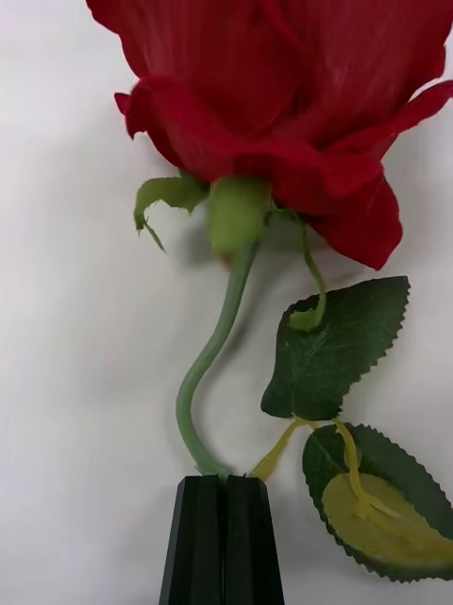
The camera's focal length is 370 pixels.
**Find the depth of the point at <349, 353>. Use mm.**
98

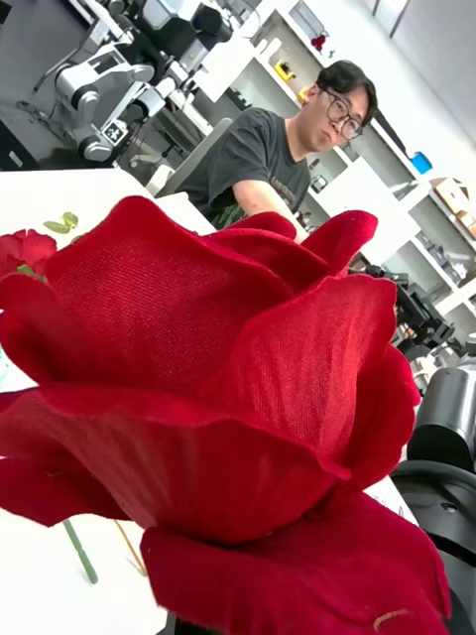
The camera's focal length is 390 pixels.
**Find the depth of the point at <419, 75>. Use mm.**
4582

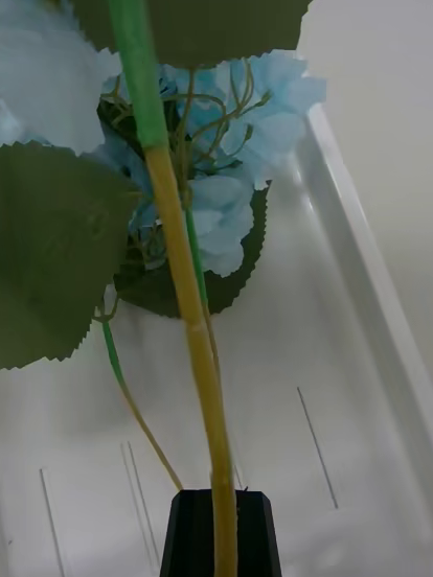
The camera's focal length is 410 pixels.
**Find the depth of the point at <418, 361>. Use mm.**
235

